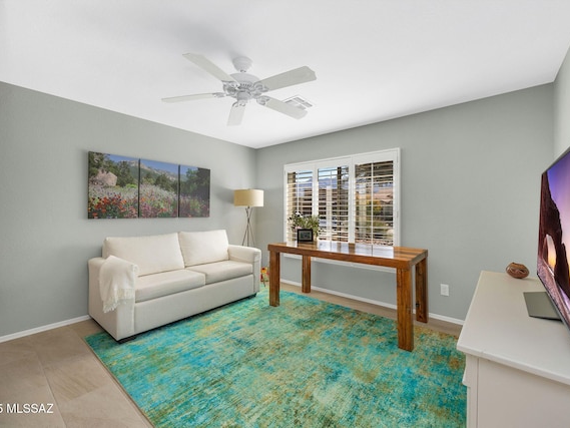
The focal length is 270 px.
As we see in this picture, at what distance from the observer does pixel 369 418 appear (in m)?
1.57

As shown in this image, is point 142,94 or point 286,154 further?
point 286,154

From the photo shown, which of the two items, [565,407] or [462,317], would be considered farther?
[462,317]

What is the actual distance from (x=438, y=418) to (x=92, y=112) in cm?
408

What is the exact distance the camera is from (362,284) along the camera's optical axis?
11.7 ft

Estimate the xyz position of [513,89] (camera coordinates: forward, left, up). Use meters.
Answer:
(2.54, -2.18, 1.18)

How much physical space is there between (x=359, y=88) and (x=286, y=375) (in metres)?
2.54

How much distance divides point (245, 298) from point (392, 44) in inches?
126

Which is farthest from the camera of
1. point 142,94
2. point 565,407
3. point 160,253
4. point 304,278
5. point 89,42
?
point 304,278

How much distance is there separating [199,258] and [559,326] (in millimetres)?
3376

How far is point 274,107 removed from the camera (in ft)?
7.56

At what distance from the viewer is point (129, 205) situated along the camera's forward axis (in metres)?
3.29

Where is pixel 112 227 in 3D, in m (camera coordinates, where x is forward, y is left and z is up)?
(3.19, 2.05, -0.16)

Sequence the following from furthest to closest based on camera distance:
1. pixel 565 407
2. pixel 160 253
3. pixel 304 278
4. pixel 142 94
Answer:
pixel 304 278 > pixel 160 253 > pixel 142 94 > pixel 565 407

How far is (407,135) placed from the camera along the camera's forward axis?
323 centimetres

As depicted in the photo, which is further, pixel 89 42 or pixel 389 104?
pixel 389 104

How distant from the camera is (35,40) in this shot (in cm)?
185

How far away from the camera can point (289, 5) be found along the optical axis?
60.8 inches

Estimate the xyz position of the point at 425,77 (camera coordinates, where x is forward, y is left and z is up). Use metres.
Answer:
(2.32, -1.22, 1.19)

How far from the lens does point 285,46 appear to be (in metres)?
1.91

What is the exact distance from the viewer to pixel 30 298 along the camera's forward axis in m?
2.63

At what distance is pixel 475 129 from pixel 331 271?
242 cm

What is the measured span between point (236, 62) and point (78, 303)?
2.96 m
